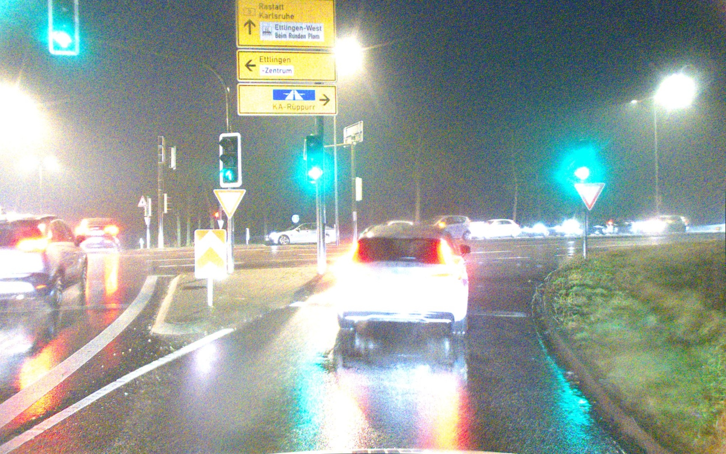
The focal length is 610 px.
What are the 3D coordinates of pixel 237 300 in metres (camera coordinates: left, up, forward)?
(2.34, -1.30, 10.85)

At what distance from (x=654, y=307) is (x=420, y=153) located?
143 feet

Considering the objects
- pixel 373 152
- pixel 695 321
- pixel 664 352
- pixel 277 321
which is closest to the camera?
pixel 664 352

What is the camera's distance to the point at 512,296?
486 inches

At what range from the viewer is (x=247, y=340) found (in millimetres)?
7865

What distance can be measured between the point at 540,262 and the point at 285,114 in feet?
32.9

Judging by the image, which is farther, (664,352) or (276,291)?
(276,291)

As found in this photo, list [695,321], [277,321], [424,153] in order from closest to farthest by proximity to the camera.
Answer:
[695,321], [277,321], [424,153]

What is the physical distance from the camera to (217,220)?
50029mm

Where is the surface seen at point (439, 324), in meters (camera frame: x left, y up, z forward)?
(-0.88, -1.20, 7.64)

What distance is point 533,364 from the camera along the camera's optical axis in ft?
22.2

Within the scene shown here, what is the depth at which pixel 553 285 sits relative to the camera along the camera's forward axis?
42.5 ft

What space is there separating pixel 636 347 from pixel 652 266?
11.5 m

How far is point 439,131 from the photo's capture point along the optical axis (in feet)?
172

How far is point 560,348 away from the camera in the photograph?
754 cm

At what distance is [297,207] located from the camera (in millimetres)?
51264

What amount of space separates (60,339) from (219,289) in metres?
4.69

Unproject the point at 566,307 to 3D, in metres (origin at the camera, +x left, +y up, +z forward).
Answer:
(-3.15, -1.28, 9.73)

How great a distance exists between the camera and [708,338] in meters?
7.28

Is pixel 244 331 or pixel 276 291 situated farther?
pixel 276 291

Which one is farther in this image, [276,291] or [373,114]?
[373,114]

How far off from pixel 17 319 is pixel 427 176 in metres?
45.7

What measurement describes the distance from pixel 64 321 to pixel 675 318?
9.12 metres
